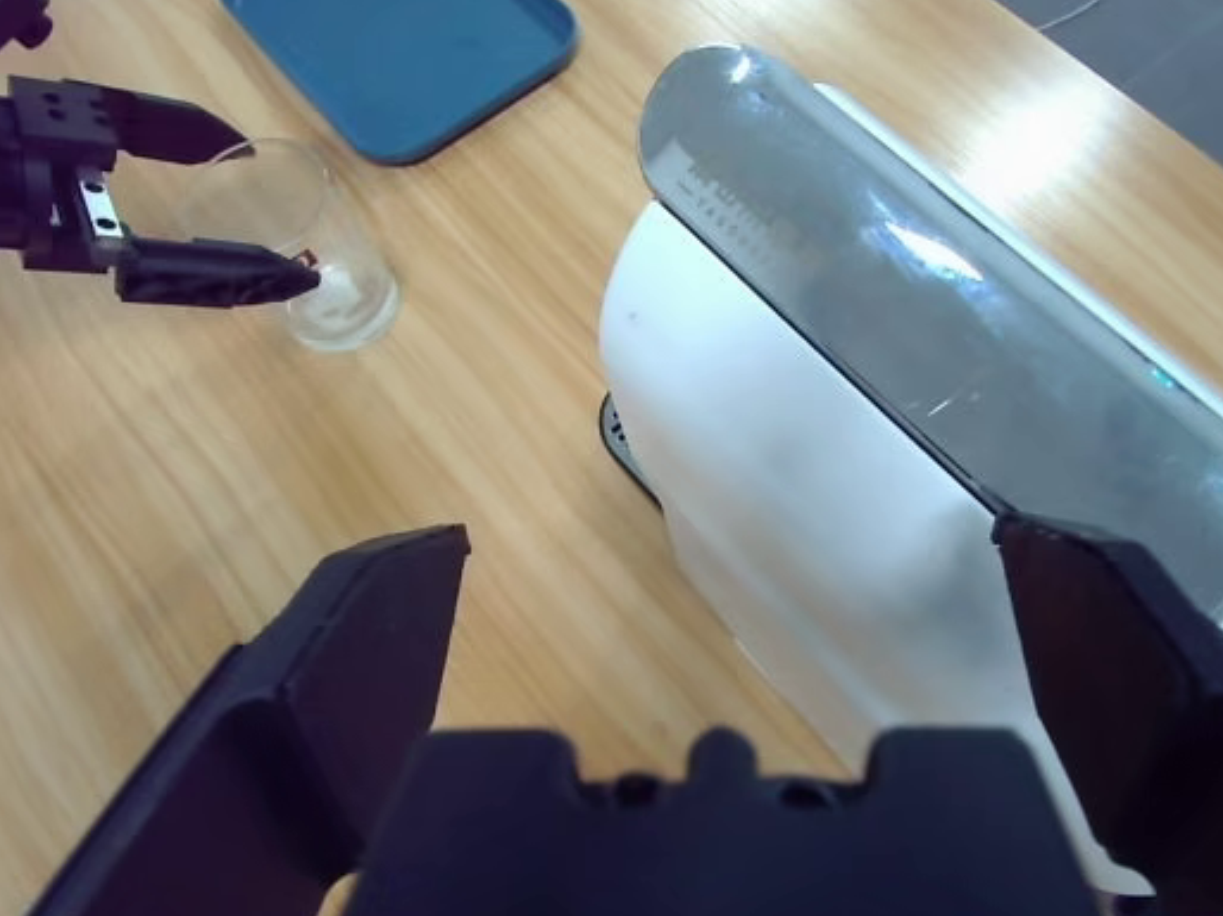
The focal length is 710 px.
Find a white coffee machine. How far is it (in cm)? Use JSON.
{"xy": [891, 505], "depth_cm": 15.1}
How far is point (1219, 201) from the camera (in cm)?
41.9
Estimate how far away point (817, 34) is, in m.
0.458
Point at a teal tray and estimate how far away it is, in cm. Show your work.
Location: (403, 44)
Endpoints: (272, 63), (569, 63)
Size in the image = 569 − 272 = 297 px
Actual size ≈ 19.9 cm
Depth = focal length × actual size / size in the image = 710 × 19.9 / 297 = 47.6 cm
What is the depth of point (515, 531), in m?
0.370
